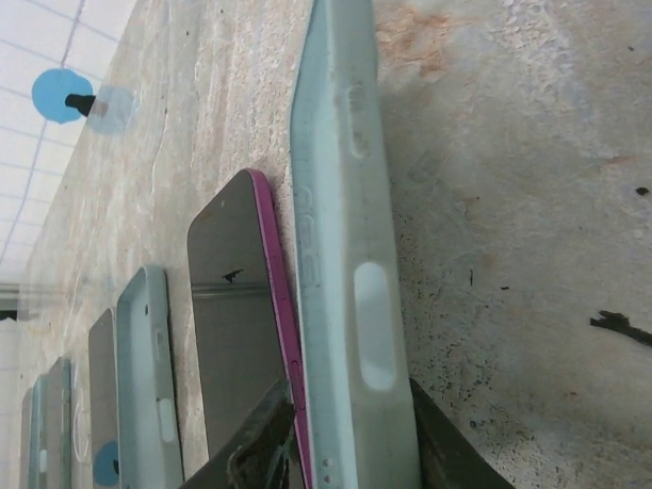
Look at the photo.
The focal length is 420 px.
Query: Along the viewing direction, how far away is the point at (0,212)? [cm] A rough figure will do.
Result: about 67 centimetres
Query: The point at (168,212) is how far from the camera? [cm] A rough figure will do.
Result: about 28 centimetres
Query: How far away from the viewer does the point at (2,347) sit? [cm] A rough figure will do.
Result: about 83 centimetres
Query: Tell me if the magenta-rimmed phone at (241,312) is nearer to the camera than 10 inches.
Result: yes
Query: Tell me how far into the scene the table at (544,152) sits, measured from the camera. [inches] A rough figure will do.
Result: about 4 inches
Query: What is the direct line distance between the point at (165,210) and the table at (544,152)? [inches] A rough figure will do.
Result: about 10 inches
